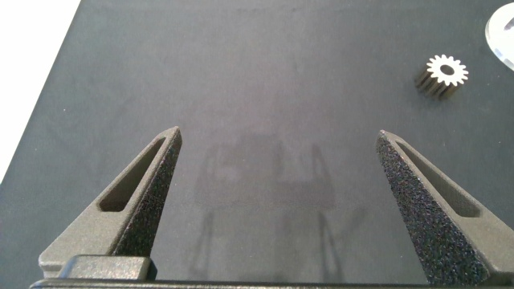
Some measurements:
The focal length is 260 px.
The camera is 24.6 cm above the table.
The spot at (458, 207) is 16.1 cm above the table.
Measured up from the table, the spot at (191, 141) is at 0.0 cm.
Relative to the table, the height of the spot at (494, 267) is 17.6 cm.
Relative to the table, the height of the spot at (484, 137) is 0.0 cm.
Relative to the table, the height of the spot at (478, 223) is 17.0 cm.
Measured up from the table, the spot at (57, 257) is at 17.7 cm.
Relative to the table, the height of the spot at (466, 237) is 17.3 cm.
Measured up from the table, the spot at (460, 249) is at 16.9 cm.
